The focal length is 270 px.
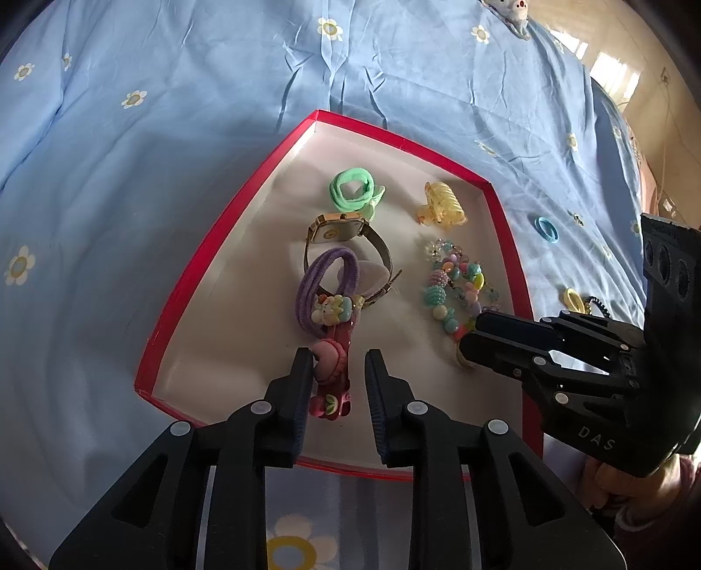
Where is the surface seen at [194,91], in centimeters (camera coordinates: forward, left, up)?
(28.0, 21.5, 29.5)

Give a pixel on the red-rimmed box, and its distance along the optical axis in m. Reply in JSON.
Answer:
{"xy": [211, 245], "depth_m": 0.128}

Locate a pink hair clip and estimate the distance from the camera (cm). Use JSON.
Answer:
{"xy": [331, 377], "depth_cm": 11.3}

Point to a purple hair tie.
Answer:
[323, 281]

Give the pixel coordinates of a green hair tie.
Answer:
[352, 189]

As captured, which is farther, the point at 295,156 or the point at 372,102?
the point at 372,102

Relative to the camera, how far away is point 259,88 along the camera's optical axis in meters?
0.30

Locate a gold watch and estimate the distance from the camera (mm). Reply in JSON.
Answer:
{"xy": [339, 230], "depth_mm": 172}

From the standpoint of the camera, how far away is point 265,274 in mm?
152

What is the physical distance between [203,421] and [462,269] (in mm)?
188

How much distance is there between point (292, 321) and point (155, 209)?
144mm

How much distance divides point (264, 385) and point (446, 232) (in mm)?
188

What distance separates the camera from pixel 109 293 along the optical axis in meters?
0.13

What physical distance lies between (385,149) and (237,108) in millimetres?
210

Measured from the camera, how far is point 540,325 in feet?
0.42

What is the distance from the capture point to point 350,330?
12.8 cm

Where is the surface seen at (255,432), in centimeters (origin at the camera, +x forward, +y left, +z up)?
(6.6, 2.3, -4.0)

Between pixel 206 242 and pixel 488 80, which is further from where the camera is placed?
pixel 488 80

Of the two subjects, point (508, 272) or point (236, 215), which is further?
point (508, 272)

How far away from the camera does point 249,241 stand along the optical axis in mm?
161

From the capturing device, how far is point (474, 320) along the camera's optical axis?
16.7 cm

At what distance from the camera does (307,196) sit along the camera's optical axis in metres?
0.20
